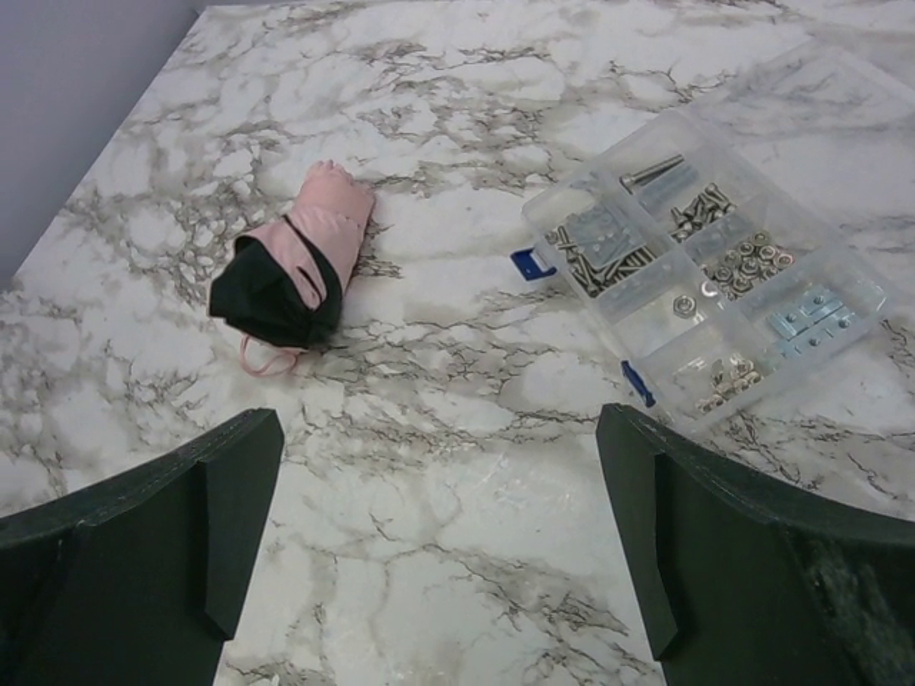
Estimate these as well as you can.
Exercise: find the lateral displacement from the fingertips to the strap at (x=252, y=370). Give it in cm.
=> left by 17.6
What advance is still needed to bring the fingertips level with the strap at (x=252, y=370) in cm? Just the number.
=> 22.1
